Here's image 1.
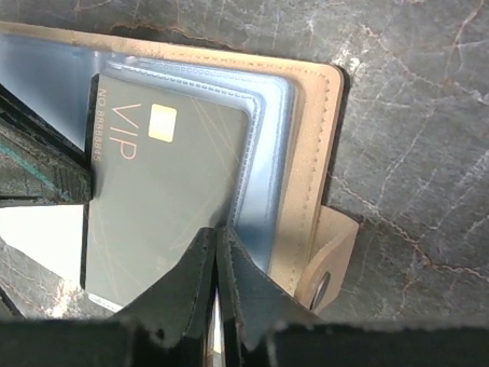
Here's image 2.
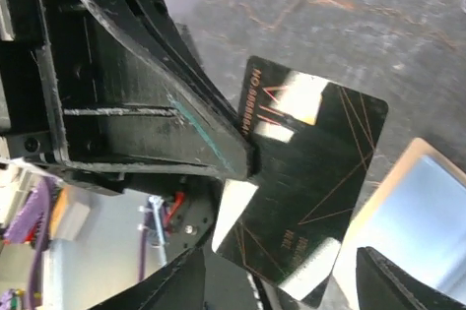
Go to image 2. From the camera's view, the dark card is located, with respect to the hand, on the right.
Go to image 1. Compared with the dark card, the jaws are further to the right in the image.
